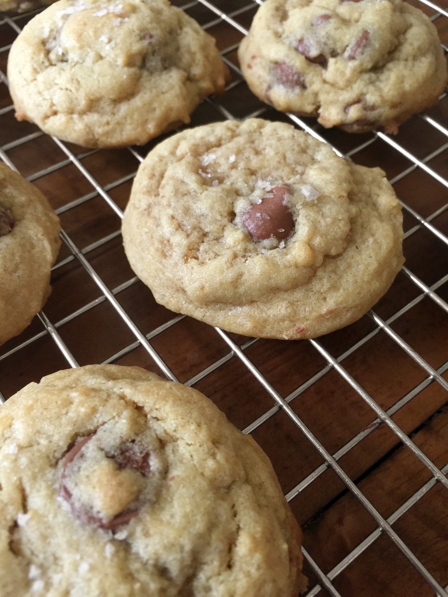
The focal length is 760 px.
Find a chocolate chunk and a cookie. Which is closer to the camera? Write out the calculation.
Chocolate chunk: at (123, 460), depth ~ 17.6 cm
Cookie: at (261, 231), depth ~ 21.2 cm
Compare the depths: 17.6 < 21.2
Answer: chocolate chunk
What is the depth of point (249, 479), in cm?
18.5
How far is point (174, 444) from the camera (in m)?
0.181
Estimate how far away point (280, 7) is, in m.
0.267
